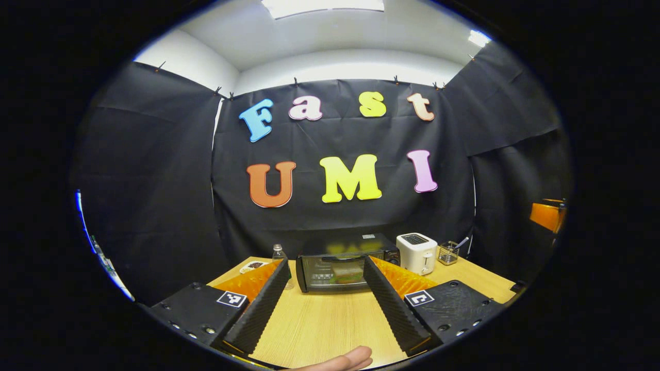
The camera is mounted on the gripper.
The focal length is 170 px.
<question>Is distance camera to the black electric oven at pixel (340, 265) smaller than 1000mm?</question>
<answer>Yes</answer>
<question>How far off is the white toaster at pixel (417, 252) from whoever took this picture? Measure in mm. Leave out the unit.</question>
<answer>470</answer>
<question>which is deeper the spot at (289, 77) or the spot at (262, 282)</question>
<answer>spot at (289, 77)</answer>
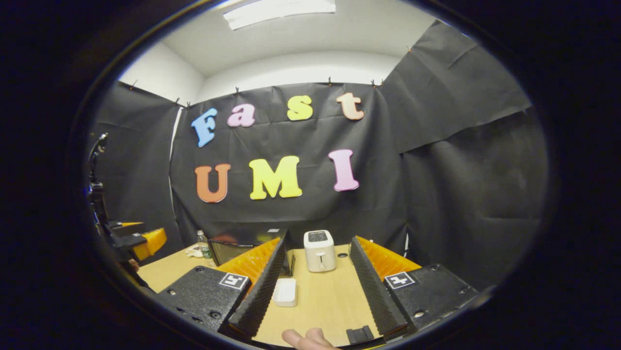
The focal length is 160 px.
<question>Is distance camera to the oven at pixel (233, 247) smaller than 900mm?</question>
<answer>Yes</answer>
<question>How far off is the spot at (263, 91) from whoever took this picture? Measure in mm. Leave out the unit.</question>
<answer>1081</answer>
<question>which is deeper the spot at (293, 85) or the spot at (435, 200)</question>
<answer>spot at (293, 85)</answer>
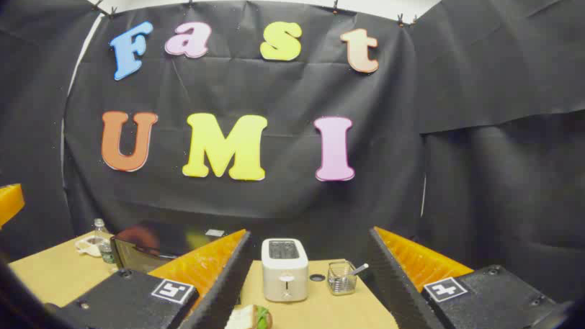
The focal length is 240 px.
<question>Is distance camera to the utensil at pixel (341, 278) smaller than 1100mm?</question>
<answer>Yes</answer>
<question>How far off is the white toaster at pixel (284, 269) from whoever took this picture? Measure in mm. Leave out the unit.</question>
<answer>543</answer>
